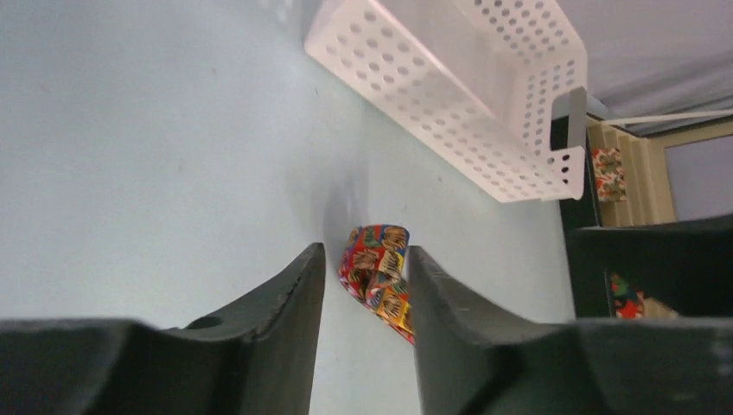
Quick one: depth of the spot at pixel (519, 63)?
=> Estimated at 466 millimeters.
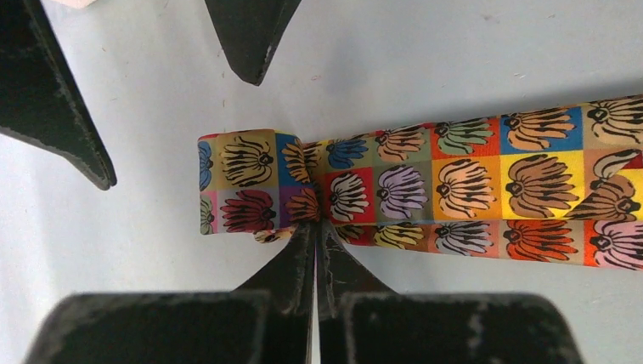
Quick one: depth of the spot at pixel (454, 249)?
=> Estimated at 124 millimeters.
